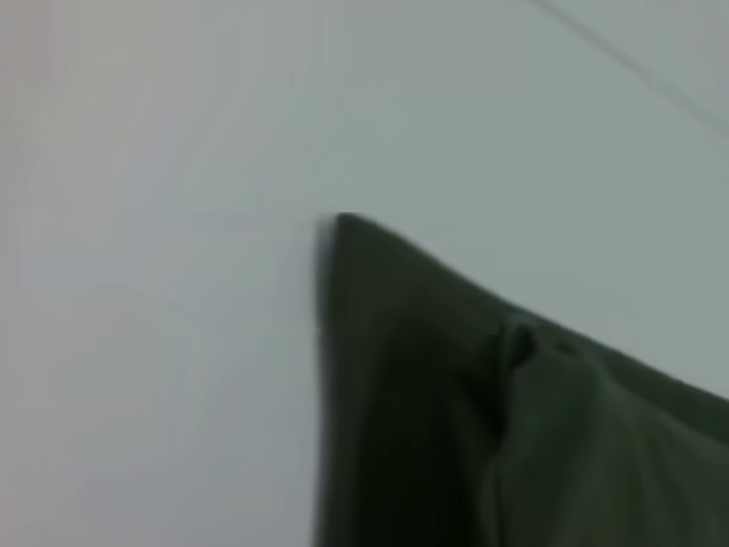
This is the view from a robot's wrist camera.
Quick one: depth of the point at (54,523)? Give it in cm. 18.9 cm
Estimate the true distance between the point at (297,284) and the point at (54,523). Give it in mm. 76 mm
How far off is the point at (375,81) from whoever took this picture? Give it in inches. 11.4 in
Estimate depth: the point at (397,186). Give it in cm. 27.5 cm
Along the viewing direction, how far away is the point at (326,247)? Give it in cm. 25.2 cm
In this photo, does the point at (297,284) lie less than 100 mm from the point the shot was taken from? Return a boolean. false
